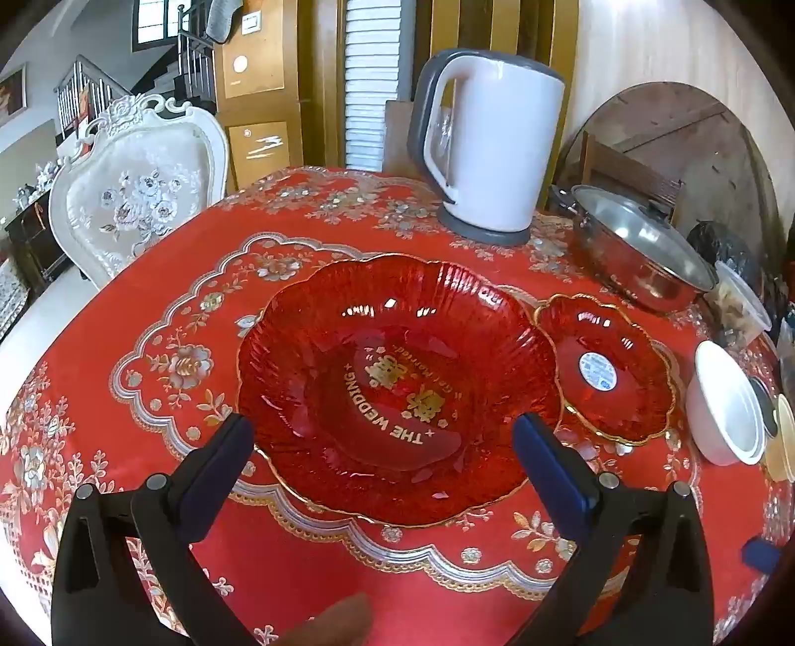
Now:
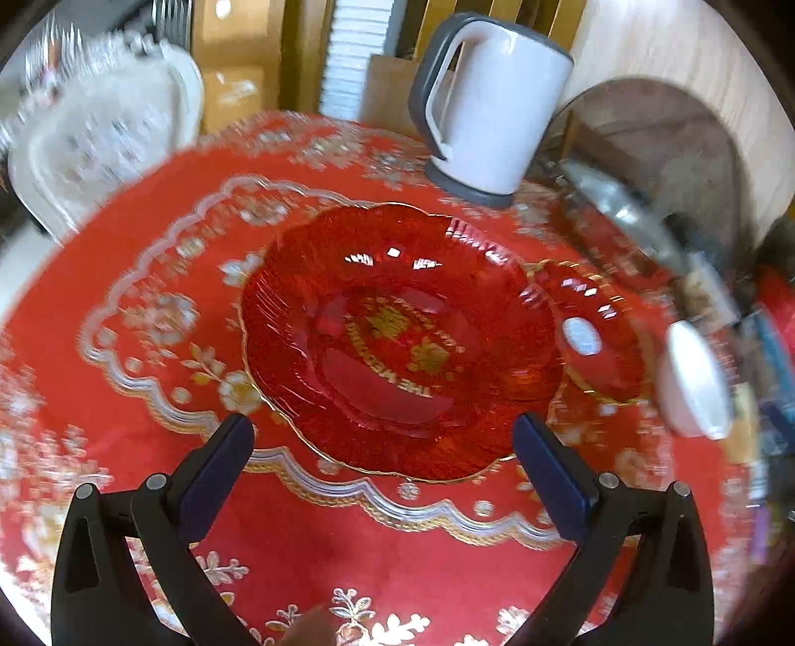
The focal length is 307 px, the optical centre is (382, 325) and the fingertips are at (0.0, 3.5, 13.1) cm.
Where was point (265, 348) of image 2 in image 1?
[255, 399]
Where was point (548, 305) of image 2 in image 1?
[548, 342]
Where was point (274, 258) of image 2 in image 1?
[271, 314]
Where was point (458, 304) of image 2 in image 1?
[455, 350]
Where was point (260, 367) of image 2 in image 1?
[251, 417]
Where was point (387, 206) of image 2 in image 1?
[385, 258]
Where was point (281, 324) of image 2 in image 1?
[276, 376]
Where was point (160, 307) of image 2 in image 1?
[181, 356]
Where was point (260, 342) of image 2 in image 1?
[250, 393]
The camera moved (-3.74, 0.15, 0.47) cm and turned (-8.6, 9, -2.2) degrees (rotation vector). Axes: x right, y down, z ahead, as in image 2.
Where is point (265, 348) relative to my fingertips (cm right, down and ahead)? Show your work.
Same point in image 1: (255, 399)
Lens distortion: small
With the camera's turn undone = (255, 399) rotated by (8.6, -9, 2.2) degrees = (196, 349)
Shift in x = 196 − 265 = -69 px
Pixels from centre = 196 − 382 = -186 px
Depth = (focal length × move right − pixels from centre × move ahead) ÷ shift = (307 × (-3.74) − (-186) × 0.47) ÷ (-69) = (-1148.18 − (-87.42)) ÷ (-69) = -1060.76 ÷ (-69) = 15.4 cm
Right of the camera ≈ -6.2 cm
Down from the camera ≈ 1.2 cm
From the fingertips = (right, down, depth) − fingertips = (-6.2, 1.2, 15.4) − (0.0, 3.5, 13.1) = (-6.2, -2.3, 2.3) cm
Would the fingertips close on that exact spot? no
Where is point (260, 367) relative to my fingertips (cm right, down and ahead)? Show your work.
Same point in image 1: (251, 417)
Lens distortion: too large to triangulate
Estimated depth ≈ 13.9 cm
Right of the camera ≈ -5.9 cm
Down from the camera ≈ 2.0 cm
From the fingertips = (right, down, depth) − fingertips = (-5.9, 2.0, 13.9) − (0.0, 3.5, 13.1) = (-5.9, -1.5, 0.8) cm
Would the fingertips close on that exact spot? no
